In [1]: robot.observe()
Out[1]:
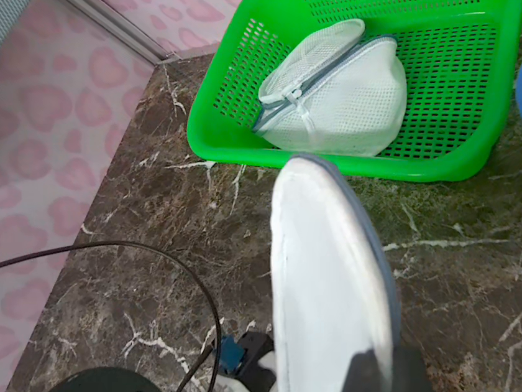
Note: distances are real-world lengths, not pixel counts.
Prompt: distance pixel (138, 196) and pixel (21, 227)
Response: ~194mm

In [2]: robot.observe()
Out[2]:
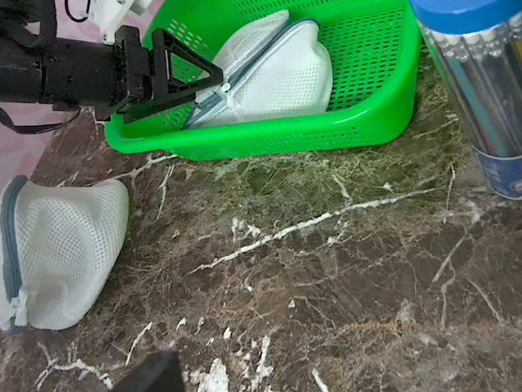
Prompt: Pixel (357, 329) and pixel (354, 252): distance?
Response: ~62mm

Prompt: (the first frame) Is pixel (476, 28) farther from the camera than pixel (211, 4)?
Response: No

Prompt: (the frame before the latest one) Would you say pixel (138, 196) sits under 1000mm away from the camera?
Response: Yes

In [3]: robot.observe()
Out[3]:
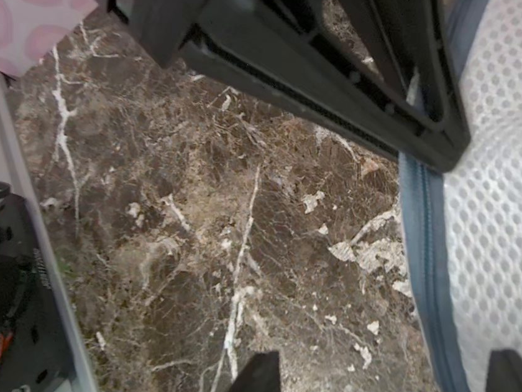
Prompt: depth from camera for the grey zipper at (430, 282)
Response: ~122mm

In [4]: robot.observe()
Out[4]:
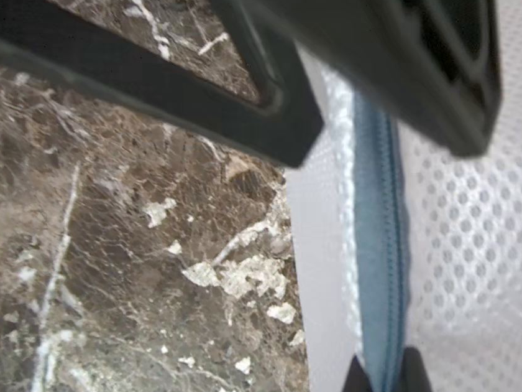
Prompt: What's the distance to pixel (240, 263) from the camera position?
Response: ~260mm

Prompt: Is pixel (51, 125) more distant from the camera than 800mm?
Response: No

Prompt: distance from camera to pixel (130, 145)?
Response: ~296mm

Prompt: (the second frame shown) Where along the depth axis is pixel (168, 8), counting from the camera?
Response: ~583mm

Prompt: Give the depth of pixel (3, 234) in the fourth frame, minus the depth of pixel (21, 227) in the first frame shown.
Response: -492mm

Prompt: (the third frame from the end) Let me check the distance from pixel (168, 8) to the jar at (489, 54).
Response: ~494mm

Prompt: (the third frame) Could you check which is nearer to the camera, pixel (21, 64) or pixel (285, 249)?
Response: Pixel (285, 249)

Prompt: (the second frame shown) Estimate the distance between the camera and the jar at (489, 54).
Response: ~178mm

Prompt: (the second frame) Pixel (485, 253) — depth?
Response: ~306mm

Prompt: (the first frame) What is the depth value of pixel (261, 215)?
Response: ~539mm

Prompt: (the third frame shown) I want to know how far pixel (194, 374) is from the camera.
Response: ~333mm

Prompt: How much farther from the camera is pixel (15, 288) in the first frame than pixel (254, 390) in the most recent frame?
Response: 552mm

